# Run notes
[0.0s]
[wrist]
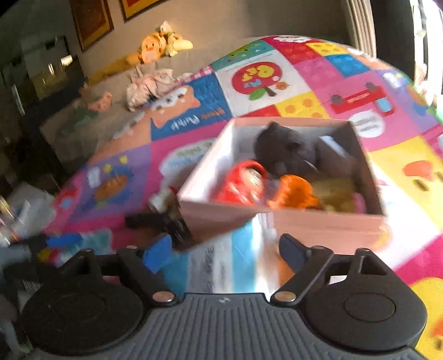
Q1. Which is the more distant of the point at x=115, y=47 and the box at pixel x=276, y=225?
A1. The point at x=115, y=47.

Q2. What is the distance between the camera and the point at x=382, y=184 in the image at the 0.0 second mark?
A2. 23.5 cm.

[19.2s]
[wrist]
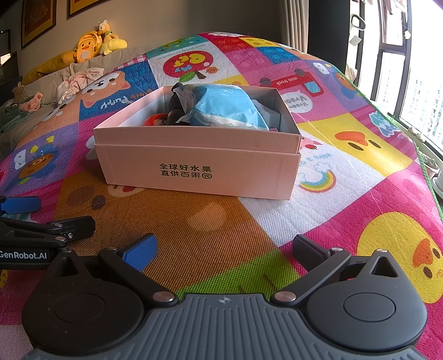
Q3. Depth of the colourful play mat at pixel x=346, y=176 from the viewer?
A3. 21.5 cm.

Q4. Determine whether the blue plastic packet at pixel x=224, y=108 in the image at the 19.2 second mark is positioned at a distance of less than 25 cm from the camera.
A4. Yes.

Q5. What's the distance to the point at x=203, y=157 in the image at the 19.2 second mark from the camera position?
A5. 17.0 cm.

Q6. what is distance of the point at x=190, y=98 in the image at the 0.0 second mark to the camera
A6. 48.1 cm.

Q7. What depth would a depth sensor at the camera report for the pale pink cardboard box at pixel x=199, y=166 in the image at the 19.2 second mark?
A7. 17.7 cm.

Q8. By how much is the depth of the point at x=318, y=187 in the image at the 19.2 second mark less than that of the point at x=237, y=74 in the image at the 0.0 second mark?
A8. 28.0 cm.

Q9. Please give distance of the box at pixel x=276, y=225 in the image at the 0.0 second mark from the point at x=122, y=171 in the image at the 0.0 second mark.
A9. 36.4 cm.

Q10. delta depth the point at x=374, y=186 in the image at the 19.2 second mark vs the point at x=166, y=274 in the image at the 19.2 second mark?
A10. 7.0 cm.

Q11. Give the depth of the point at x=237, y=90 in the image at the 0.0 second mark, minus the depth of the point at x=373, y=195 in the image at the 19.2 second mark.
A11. 27.2 cm.

